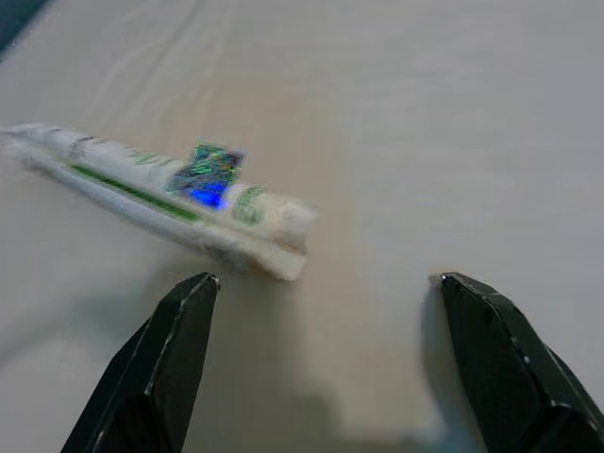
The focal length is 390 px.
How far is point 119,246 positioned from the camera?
0.138 m

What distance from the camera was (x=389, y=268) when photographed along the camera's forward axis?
0.362 feet

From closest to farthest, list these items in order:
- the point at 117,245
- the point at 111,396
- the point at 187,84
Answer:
the point at 111,396, the point at 117,245, the point at 187,84

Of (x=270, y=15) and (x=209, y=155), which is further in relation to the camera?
(x=270, y=15)

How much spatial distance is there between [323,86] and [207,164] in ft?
0.194

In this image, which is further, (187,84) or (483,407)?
(187,84)

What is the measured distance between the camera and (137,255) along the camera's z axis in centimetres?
13.4

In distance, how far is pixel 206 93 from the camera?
17.5 cm

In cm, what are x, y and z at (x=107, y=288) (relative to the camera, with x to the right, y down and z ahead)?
(-6.6, 2.1, 12.8)

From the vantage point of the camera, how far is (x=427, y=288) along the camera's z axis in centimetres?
10.7

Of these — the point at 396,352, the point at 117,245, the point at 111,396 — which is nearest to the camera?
the point at 111,396

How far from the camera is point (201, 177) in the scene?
126 mm

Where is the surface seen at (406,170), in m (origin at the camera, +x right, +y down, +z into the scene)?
(0.033, -0.018, 0.126)

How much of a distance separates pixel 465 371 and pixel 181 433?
0.217 feet

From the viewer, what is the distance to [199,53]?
0.640 feet

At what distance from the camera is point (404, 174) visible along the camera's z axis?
0.126m

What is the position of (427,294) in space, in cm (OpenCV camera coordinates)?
(3.4, 1.9, 10.6)

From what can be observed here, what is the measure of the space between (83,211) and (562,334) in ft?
0.541

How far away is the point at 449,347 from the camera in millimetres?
100

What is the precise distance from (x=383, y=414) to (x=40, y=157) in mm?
162

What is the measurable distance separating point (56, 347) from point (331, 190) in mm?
99

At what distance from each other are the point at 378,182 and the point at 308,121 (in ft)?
0.134

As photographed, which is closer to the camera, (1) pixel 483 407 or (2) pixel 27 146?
(1) pixel 483 407
